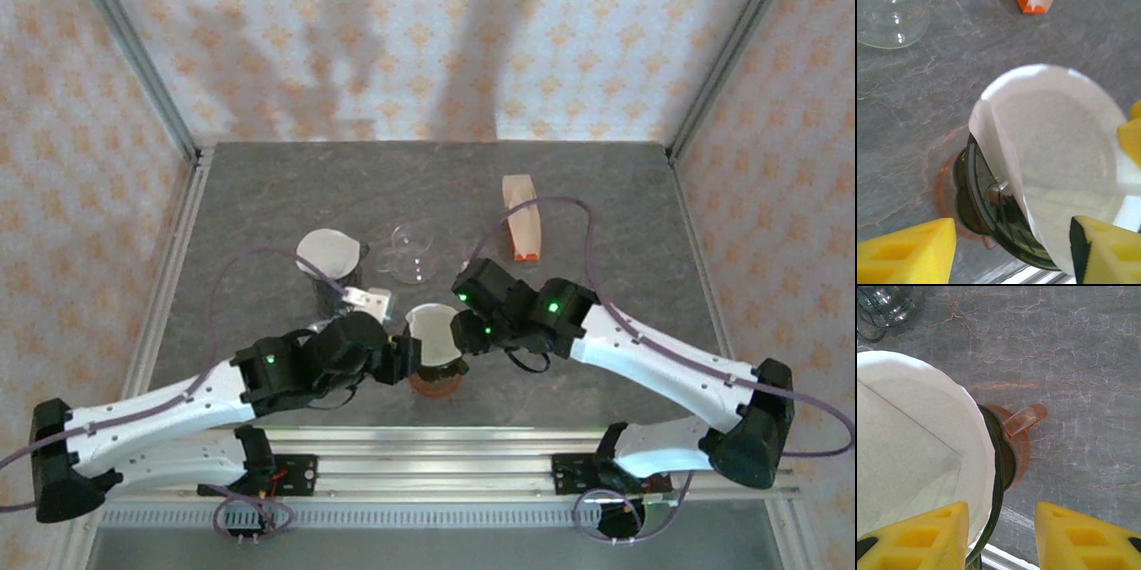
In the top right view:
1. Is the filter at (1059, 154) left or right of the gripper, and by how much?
3.4 cm right.
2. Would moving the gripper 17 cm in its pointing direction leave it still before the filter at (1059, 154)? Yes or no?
No.
